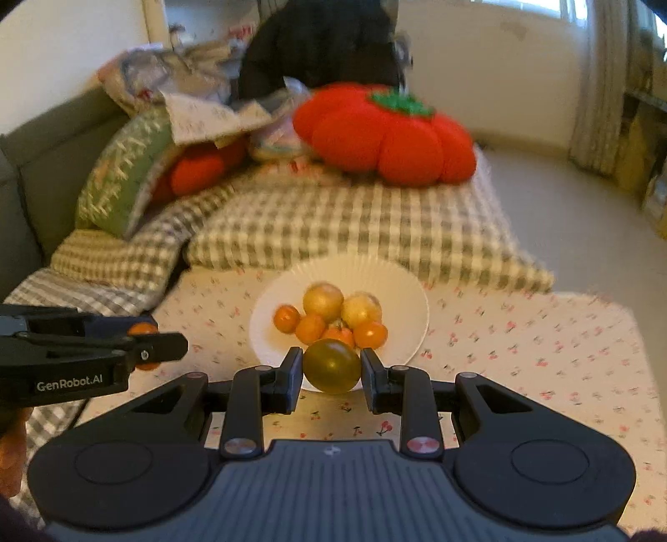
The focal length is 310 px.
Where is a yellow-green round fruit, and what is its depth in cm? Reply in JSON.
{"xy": [332, 365], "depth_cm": 13.7}
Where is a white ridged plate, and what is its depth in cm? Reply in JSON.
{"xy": [399, 292], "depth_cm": 38.6}
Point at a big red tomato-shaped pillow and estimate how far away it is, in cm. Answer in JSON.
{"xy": [359, 129], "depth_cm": 47.0}
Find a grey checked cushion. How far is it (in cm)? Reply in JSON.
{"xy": [450, 234], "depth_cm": 42.7}
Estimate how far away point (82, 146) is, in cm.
67.2
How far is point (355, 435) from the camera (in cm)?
28.9
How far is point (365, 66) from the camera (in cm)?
85.1
